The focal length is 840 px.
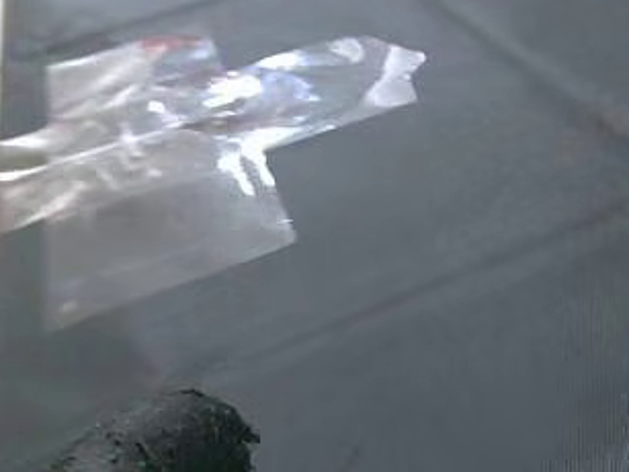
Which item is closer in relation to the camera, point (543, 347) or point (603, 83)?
point (543, 347)

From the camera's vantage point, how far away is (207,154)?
25.0cm

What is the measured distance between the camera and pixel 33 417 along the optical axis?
180mm

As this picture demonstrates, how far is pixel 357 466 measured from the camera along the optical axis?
0.147 metres

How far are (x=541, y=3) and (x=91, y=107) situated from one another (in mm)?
156

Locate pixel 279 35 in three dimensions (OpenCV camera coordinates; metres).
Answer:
(-0.012, -0.070, 0.302)

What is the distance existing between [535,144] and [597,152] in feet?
0.055

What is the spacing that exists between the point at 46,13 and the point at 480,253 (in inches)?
9.87

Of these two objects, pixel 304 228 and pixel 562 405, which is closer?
pixel 562 405

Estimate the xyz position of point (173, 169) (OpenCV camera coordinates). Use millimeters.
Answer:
(-41, -18, 249)

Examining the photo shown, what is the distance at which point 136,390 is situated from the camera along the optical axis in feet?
0.585

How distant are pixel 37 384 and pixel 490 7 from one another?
0.193 meters

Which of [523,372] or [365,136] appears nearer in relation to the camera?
[523,372]

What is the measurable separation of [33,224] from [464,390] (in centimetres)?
14.2

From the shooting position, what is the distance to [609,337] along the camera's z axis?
15.6 centimetres

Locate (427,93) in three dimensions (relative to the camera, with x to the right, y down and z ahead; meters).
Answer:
(0.034, -0.042, 0.250)

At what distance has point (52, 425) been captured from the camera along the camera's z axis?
17.6 centimetres

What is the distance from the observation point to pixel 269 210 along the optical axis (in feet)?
0.725

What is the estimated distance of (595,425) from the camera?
0.459ft

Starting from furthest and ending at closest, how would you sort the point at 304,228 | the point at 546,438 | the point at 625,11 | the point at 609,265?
the point at 625,11 > the point at 304,228 > the point at 609,265 > the point at 546,438

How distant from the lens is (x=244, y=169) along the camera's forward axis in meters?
0.240

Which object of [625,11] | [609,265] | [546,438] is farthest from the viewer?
[625,11]

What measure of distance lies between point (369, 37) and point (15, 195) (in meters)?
0.124
